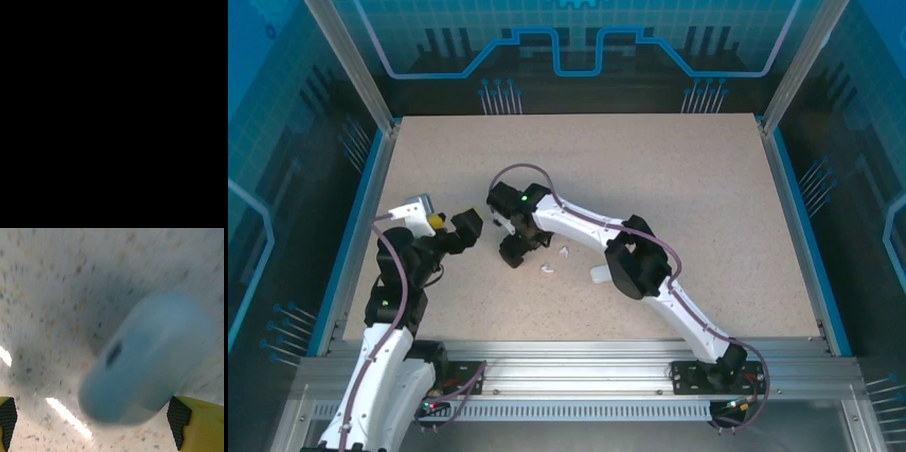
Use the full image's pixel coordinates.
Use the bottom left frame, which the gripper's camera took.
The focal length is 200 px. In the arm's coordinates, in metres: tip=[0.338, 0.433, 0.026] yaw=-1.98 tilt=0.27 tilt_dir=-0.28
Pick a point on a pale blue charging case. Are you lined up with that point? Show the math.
Pale blue charging case: pixel (148, 361)
Where the gripper would land: (92, 393)
Gap right in the picture ≈ 0.025 m
Gap up in the picture ≈ 0.022 m
Picture right, in the arm's axes = (cos(yaw), sin(yaw)) = (cos(-1.98), sin(-1.98)) = (-0.398, -0.917)
Picture up, in the arm's axes = (-sin(yaw), cos(yaw)) = (0.917, -0.398)
Move = gap right × picture right + gap up × picture up = 0.025 × (-0.398, -0.917) + 0.022 × (0.917, -0.398) = (0.010, -0.032) m
Goal = tip + move = (0.338, 0.433) + (0.010, -0.032) = (0.348, 0.401) m
Distance to move = √(0.010² + (-0.032)²) = 0.034 m
Lined up (within 0.02 m)? 0.034 ≥ 0.02, so no
